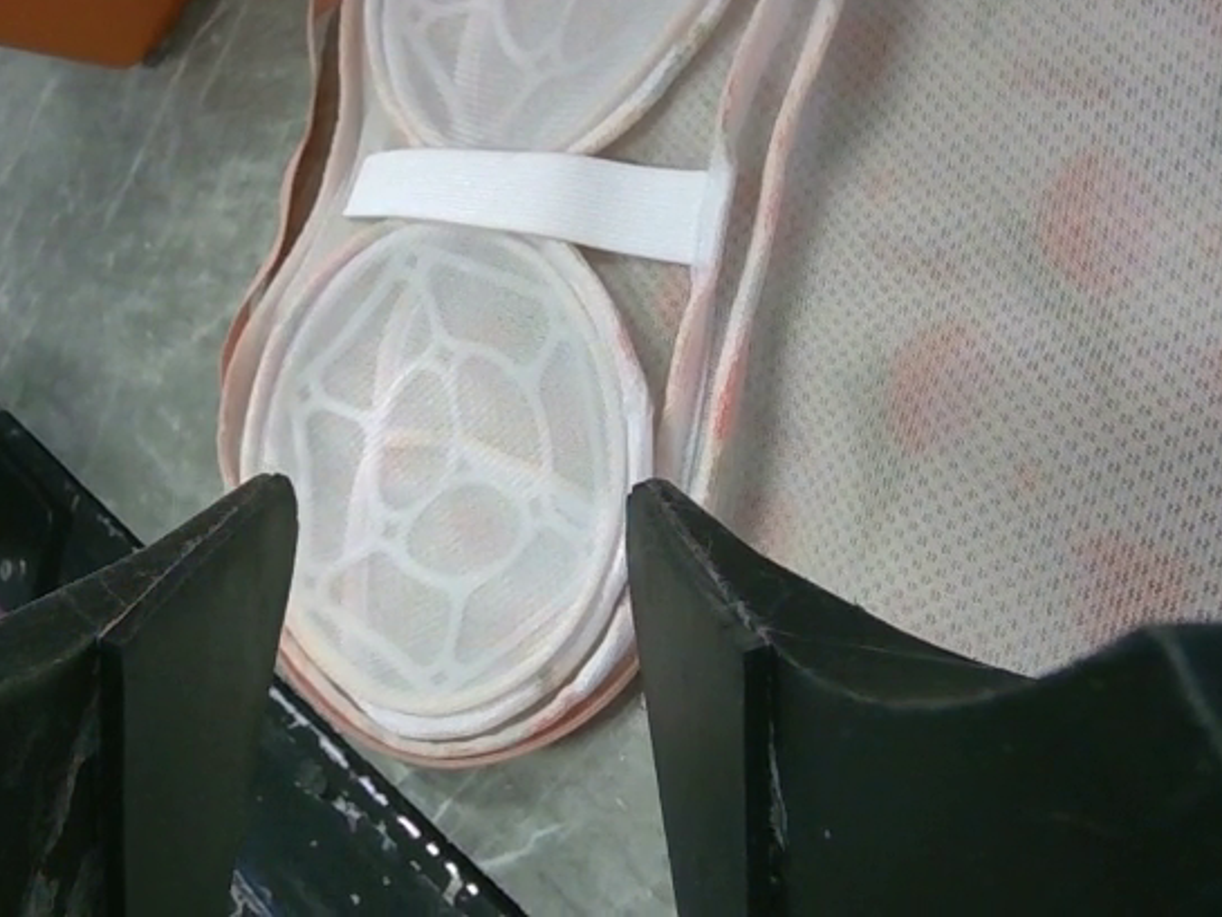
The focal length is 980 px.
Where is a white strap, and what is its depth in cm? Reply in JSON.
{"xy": [608, 205], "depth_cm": 24.6}
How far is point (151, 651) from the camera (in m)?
0.087
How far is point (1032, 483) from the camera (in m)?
0.190
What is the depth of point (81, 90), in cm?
52.6
